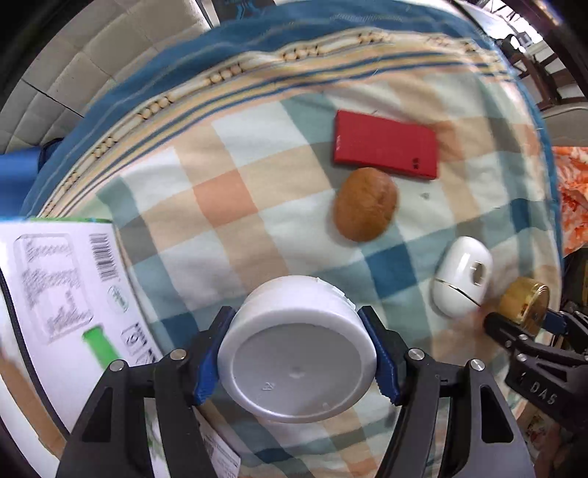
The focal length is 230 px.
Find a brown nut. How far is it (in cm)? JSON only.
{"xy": [366, 204], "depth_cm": 10.4}
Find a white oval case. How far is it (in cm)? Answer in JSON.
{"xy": [462, 277], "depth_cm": 11.1}
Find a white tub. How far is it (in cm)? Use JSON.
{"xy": [296, 351], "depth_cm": 7.6}
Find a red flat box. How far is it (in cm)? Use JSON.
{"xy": [385, 149], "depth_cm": 11.2}
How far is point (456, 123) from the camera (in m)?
0.105
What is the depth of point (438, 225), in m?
0.124
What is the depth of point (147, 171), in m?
0.117
